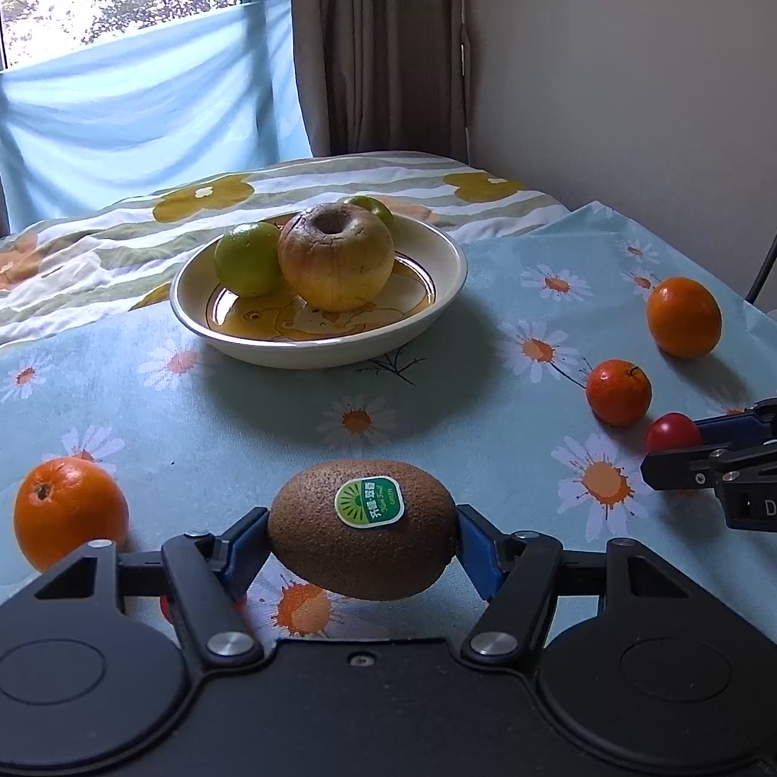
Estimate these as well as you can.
[request] the big yellowish apple at (334, 252) how wide
[1] 9.6 cm [2] 6.9 cm
[reply] [2] 6.9 cm
[request] Which object lies further away from the lens, the kiwi at (387, 562) or the light blue sheet at (195, 98)?
[1] the light blue sheet [2] the kiwi
[reply] [1] the light blue sheet
[request] i need the depth for the big yellowish apple at (334, 252)
[1] 23.9 cm [2] 66.2 cm [3] 39.8 cm
[reply] [1] 23.9 cm
[request] width check, the kiwi at (387, 562) vs 12 cm: is it wider
[1] No [2] Yes
[reply] [1] No
